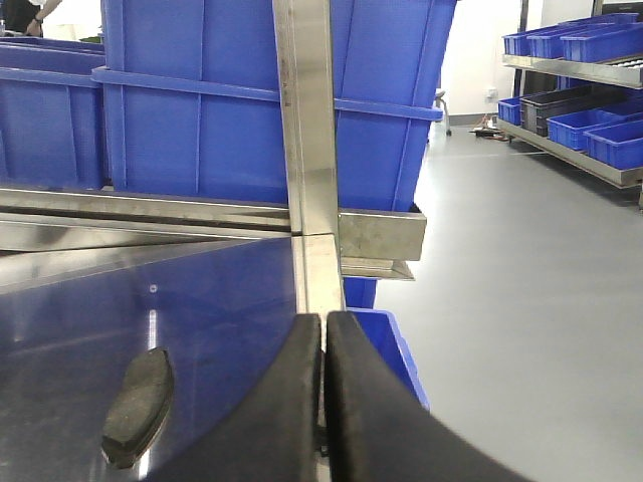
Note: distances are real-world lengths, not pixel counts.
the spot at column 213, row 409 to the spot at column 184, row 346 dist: 8.6 centimetres.
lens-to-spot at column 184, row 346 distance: 42.5 centimetres.
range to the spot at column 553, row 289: 214.1 centimetres.
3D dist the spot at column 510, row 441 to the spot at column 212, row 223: 113.6 centimetres.
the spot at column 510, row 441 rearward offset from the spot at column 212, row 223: 69.2 centimetres.
